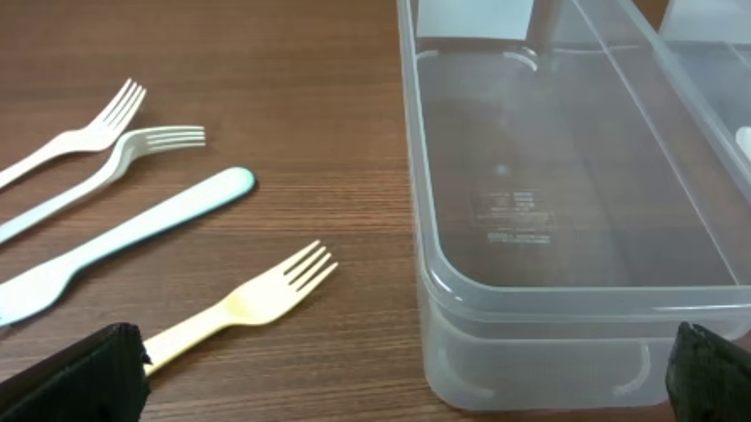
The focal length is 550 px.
> If this image were split down the middle into two tiles, which tile would hold the container at pixel (605, 230), right or left?
Right.
> If you had to point to where the container at pixel (605, 230) isn't, would you point right or left of centre?
Left.
> From the viewpoint of someone looking out from the camera, is the white fork at pixel (91, 139) on their left or right?
Left.
> If the white fork at pixel (91, 139) were dragged vertically to the bottom of the photo, would the bottom-left quarter contain it?
Yes.
